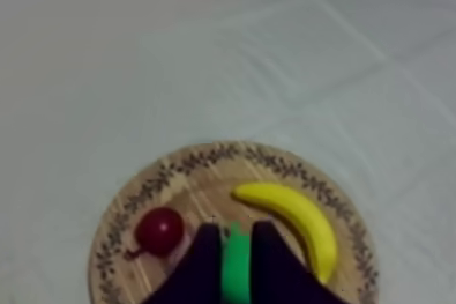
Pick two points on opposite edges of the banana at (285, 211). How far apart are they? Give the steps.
Physical size: about 12.9 cm
Endpoints: (256, 183), (336, 261)
Size in pixels = sqrt((336 - 256)^2 + (261 - 183)^2) = 112 px
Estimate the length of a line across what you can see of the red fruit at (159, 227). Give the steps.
Physical size: about 5.1 cm
Endpoints: (152, 253), (166, 208)
Size in pixels = sqrt((166 - 152)^2 + (253 - 208)^2) = 47 px
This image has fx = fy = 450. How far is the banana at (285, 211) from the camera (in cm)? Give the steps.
Distance from the camera = focal length * physical size / size in pixels = 450 * 12.9 / 112 = 51.8 cm
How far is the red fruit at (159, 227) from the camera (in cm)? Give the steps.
Distance from the camera = focal length * physical size / size in pixels = 450 * 5.1 / 47 = 48.8 cm
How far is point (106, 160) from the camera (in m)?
0.545
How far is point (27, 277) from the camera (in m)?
0.451
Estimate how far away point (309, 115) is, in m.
0.625
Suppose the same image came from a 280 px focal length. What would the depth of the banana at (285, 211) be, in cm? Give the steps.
Distance from the camera = focal length * physical size / size in pixels = 280 * 12.9 / 112 = 32.2 cm
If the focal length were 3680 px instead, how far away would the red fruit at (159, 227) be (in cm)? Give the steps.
Distance from the camera = focal length * physical size / size in pixels = 3680 * 5.1 / 47 = 399.3 cm
